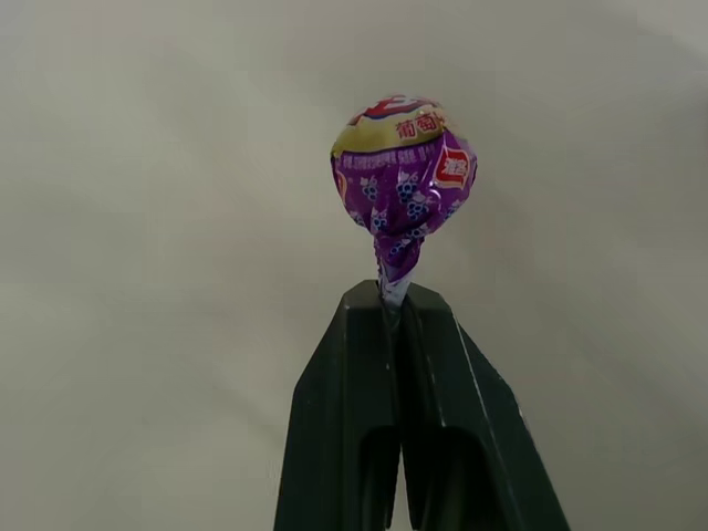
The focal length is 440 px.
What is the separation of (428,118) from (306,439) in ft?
0.195

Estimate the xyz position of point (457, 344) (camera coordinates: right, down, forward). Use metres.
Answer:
(0.017, 0.013, 0.071)

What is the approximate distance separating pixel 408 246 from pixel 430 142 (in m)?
0.019

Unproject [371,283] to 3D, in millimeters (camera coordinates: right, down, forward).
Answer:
(4, 3, 91)

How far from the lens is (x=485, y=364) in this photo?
68mm

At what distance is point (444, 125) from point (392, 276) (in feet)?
0.098

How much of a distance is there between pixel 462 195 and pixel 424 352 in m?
0.032

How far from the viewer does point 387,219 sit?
0.265 ft

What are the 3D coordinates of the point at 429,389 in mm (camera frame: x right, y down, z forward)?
(11, 18, 64)

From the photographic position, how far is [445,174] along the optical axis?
80mm

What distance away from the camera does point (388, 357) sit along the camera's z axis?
0.068m

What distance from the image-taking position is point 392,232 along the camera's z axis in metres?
0.081

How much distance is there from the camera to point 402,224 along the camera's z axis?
81 mm

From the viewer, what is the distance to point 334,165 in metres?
0.090

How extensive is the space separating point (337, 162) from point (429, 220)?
0.022m

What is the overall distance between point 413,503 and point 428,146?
0.061 metres

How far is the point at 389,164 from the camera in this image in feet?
0.264

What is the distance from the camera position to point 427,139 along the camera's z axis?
0.262 ft
